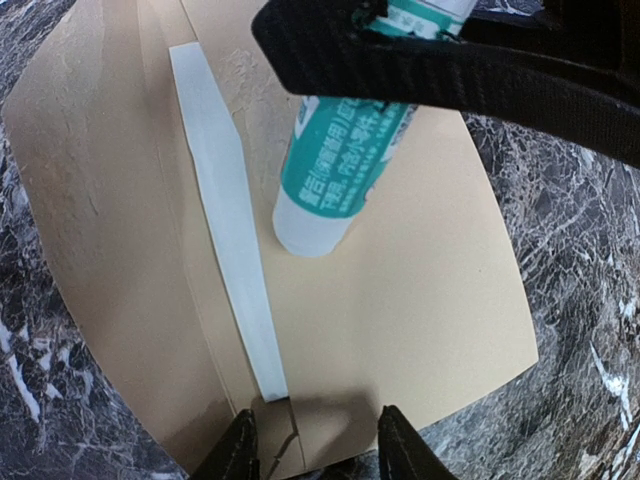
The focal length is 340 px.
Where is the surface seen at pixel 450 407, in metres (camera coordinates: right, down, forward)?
(0.048, 0.057, 0.102)

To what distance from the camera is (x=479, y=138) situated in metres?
0.12

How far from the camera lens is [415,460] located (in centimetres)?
6.3

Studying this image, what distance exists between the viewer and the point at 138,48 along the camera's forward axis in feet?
0.36

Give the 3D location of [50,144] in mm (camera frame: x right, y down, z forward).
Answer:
(-99, -37, 101)

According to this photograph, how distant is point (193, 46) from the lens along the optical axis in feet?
0.37

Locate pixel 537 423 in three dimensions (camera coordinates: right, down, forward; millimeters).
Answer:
(92, 74, 105)

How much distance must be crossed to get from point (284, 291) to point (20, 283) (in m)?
0.10

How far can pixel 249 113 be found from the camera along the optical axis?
0.11 meters

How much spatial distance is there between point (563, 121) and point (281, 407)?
0.10 metres

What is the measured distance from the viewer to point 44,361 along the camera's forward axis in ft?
0.29

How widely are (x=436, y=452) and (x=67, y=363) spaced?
131 mm

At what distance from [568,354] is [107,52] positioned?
228 millimetres

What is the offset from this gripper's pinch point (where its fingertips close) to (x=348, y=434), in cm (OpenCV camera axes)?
(0.9, 0.7, 0.5)

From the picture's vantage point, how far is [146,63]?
110 millimetres

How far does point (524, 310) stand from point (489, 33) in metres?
0.10

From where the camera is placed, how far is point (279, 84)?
4.46 inches

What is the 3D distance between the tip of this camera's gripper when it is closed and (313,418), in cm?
0.5

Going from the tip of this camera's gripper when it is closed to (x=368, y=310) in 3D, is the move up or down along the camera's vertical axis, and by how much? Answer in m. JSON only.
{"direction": "up", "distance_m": 0.033}

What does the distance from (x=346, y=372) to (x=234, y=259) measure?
4.9 centimetres

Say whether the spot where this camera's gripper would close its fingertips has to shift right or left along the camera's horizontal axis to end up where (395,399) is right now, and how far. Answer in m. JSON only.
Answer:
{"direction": "right", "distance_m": 0.025}

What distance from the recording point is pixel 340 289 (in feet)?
0.34
